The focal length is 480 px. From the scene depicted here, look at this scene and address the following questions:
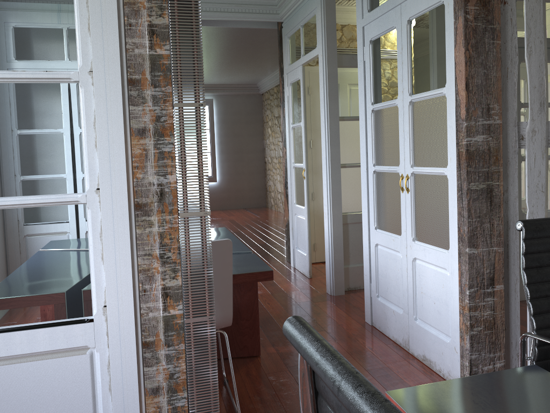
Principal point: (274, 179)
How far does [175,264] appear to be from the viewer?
1.76 m

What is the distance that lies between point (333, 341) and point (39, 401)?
2019 millimetres

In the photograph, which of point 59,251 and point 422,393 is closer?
point 422,393

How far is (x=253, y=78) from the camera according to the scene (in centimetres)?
1065

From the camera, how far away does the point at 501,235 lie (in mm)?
2018

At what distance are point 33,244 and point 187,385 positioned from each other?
0.79m

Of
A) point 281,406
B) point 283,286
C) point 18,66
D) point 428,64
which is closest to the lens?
point 18,66

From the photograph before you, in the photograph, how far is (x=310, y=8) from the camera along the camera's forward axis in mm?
4423

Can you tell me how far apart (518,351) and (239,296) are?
1595 millimetres

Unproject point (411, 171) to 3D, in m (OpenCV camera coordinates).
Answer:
(0.83, -0.05, 2.89)

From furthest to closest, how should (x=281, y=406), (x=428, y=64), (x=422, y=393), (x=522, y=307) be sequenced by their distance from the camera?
1. (x=522, y=307)
2. (x=428, y=64)
3. (x=281, y=406)
4. (x=422, y=393)

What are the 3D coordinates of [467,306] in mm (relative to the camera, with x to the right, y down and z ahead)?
(809, 531, 1999)

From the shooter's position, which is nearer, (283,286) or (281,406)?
(281,406)

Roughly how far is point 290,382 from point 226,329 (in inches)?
21.9

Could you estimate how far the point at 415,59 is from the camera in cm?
281

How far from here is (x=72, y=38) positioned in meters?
1.68

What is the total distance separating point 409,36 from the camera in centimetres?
286

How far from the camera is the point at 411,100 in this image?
2857 millimetres

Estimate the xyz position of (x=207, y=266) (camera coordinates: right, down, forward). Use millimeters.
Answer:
(-253, 323, 1768)

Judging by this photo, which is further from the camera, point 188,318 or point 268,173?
point 268,173

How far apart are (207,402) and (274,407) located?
0.77 metres

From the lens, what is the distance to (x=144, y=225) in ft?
5.67

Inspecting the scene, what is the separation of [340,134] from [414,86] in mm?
1548
